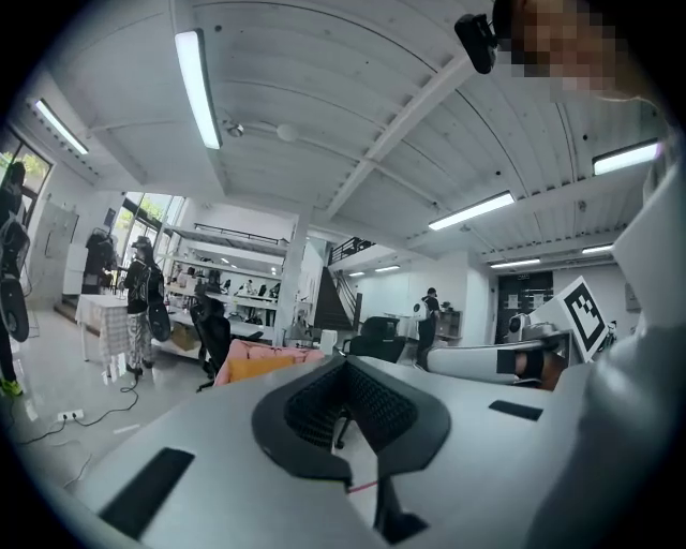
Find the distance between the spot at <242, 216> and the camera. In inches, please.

259.2 inches.

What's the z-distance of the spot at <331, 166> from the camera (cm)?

187.2 centimetres.

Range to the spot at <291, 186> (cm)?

233.1 centimetres.

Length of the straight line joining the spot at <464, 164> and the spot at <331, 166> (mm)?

1622 millimetres.

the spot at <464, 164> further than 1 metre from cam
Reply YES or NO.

YES.

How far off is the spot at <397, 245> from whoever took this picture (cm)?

363.2 centimetres.

